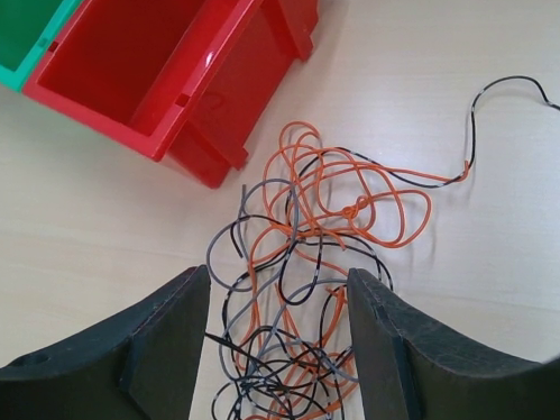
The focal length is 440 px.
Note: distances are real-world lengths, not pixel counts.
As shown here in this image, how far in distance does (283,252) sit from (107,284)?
0.130 m

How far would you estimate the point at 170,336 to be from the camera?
10.6 cm

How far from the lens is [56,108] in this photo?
10.53 inches

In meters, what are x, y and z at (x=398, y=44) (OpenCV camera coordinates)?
(0.080, -0.111, 0.295)

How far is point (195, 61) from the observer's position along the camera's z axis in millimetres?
339

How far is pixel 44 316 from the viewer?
1.033 ft

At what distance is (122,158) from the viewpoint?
0.337m

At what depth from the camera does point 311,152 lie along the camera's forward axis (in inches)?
10.79

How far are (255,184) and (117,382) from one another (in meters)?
0.224

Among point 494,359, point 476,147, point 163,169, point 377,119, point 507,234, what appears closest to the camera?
point 494,359

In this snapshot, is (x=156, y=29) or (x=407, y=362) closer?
(x=407, y=362)

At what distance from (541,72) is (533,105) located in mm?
22

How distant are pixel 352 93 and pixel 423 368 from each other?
0.250m

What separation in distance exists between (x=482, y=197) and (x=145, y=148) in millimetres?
187

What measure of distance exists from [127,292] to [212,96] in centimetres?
14.6

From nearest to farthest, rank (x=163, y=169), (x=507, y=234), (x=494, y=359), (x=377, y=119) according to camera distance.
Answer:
(x=494, y=359), (x=507, y=234), (x=377, y=119), (x=163, y=169)

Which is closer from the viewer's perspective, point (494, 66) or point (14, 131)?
point (494, 66)

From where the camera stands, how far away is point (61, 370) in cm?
6.6

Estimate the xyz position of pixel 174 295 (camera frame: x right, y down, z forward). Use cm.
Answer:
(-2.7, 2.2, 11.3)

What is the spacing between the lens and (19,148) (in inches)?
14.80

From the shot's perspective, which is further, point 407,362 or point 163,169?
point 163,169

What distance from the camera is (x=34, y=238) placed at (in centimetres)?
34.1

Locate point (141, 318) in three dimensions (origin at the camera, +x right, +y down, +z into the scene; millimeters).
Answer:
(-31, 24, 97)
